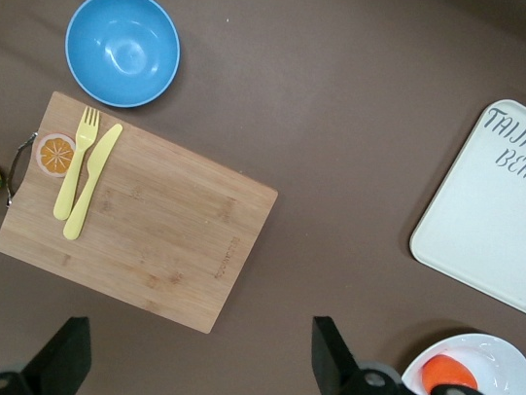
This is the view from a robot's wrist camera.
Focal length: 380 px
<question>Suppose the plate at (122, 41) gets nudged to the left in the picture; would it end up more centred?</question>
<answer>no</answer>
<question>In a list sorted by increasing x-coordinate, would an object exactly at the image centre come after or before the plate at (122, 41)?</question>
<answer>after</answer>
